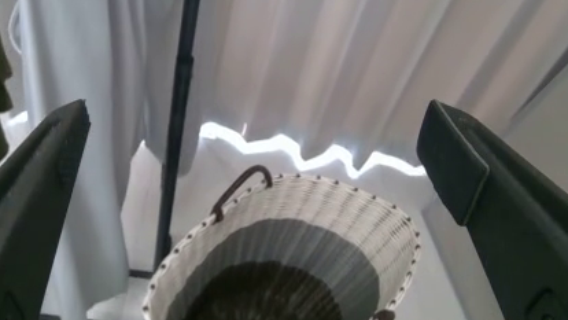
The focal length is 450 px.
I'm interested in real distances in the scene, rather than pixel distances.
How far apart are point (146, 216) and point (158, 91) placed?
70.8 centimetres

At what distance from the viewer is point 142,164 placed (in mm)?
1418

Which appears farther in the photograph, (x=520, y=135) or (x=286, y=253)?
(x=520, y=135)

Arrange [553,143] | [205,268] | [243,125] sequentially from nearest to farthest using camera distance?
[205,268] → [553,143] → [243,125]

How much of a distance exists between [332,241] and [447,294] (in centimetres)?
54.8

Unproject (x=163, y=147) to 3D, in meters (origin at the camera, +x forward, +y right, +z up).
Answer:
(0.768, -0.213, 0.022)

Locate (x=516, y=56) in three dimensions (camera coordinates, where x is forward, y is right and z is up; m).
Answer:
(1.464, 0.722, 0.326)

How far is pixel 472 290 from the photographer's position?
136.3 cm

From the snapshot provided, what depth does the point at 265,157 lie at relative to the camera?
160.5cm

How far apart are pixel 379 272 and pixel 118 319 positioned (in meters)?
0.625

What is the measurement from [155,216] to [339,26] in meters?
0.791

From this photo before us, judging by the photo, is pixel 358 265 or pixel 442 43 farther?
pixel 442 43

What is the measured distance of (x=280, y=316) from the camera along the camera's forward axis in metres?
1.142

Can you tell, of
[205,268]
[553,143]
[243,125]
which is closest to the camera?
[205,268]

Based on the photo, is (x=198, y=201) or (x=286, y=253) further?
(x=198, y=201)

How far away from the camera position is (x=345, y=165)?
5.691 ft

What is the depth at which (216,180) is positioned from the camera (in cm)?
146.8

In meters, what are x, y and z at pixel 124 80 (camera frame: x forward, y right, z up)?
(0.557, -0.210, 0.105)

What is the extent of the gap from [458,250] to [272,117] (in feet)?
2.364

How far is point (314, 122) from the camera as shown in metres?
1.585

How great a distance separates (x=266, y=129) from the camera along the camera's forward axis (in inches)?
62.74

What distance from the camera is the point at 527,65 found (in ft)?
4.708

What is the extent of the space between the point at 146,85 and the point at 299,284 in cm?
68.6
